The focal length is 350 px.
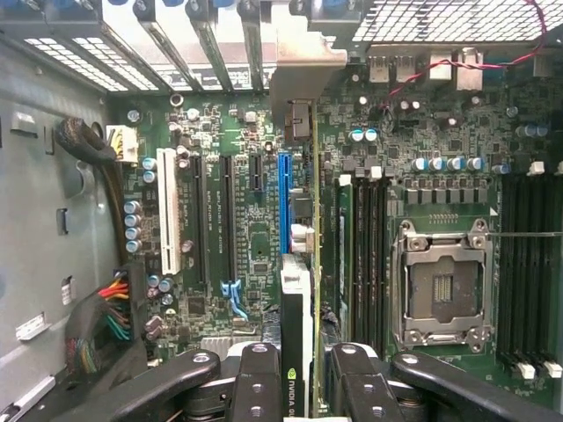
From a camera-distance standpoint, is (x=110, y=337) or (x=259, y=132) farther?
(x=259, y=132)

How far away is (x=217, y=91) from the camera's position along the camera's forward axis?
238 millimetres

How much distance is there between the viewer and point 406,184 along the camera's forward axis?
0.250 metres

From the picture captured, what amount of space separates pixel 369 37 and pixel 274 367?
0.613 ft

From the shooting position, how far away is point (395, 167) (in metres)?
0.249

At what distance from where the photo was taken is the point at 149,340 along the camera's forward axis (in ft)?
0.829

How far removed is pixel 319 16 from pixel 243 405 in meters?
0.136

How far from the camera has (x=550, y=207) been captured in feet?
0.824

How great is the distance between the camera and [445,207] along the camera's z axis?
0.828 ft

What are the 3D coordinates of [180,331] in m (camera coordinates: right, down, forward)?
(-0.073, 0.085, 0.253)

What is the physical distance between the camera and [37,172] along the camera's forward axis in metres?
0.168

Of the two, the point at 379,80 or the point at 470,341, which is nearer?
the point at 379,80

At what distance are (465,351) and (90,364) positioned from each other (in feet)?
0.844

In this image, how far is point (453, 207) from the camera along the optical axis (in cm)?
25.3

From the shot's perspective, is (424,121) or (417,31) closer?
(417,31)

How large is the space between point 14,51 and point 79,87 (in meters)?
0.051

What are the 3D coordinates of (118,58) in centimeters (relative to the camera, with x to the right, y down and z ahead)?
(-8.1, -7.8, 17.0)
